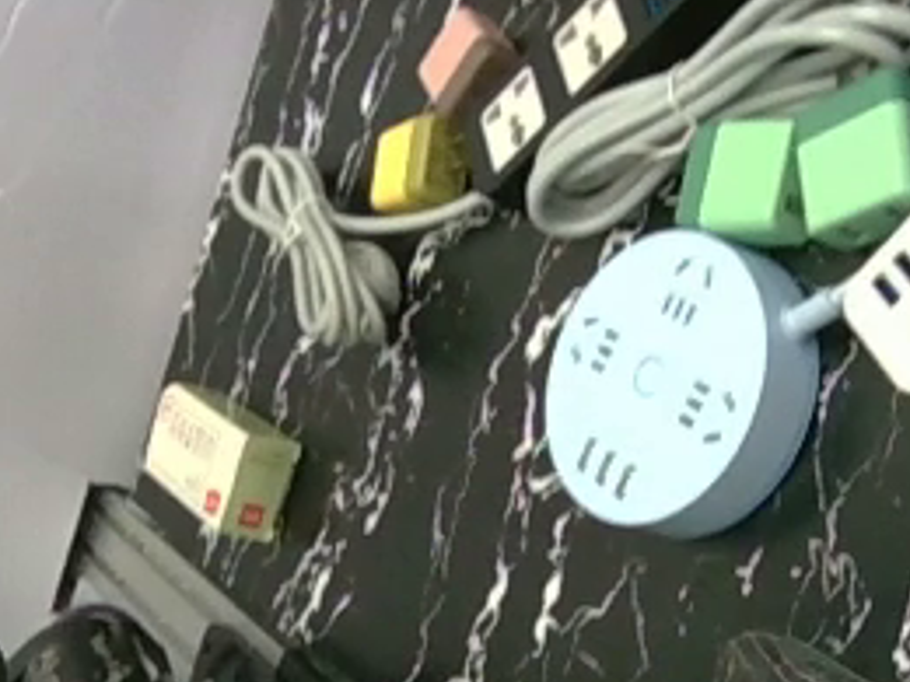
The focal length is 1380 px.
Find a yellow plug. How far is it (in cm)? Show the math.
Location: (418, 152)
Opposite edges: (420, 117), (420, 208)
Size in the image = 208 − 117 = 91 px
Actual size ≈ 4.4 cm
Depth = focal length × actual size / size in the image = 1380 × 4.4 / 91 = 66.7 cm
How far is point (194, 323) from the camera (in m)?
0.863
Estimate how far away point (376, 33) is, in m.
0.747
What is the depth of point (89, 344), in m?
0.892
